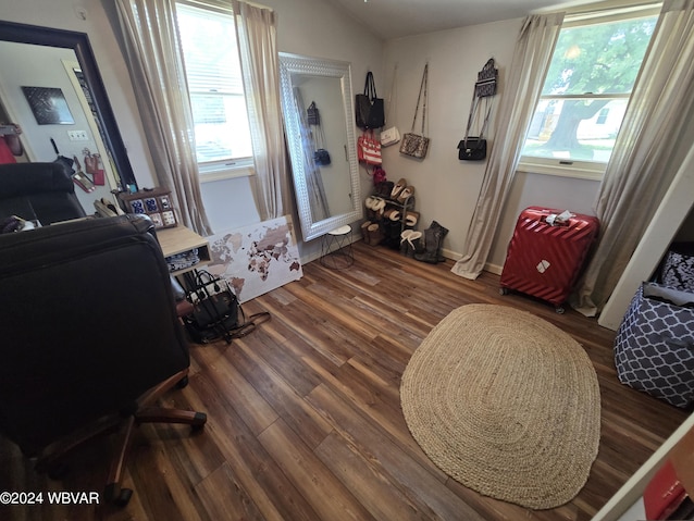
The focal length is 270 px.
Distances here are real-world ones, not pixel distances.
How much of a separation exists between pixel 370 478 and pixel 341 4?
3448mm

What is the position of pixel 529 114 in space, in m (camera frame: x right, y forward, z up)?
(1.43, 2.13, 1.14)

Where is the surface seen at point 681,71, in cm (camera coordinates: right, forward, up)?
(193, 157, 109)

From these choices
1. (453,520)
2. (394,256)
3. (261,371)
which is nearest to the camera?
(453,520)

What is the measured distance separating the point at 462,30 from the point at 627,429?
3.02m

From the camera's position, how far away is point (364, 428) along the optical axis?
4.64ft

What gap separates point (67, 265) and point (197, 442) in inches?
43.3

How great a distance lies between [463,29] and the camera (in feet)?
7.61

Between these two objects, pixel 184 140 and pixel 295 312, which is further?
pixel 295 312

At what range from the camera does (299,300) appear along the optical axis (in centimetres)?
243

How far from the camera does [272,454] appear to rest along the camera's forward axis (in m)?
1.31

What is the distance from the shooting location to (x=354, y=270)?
289 centimetres

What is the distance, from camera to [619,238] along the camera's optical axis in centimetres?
198

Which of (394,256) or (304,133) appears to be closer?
(304,133)

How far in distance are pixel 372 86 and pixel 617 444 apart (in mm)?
3374

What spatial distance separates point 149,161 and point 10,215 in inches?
28.9

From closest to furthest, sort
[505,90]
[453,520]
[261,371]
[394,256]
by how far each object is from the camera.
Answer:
[453,520]
[261,371]
[505,90]
[394,256]

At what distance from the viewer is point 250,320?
2170mm

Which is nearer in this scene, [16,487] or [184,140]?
[16,487]

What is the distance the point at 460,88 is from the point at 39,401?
325cm

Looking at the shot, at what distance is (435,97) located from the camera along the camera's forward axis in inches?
104

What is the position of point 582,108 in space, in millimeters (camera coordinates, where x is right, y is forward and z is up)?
(1749, 2016, 1129)

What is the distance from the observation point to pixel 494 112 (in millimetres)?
2340
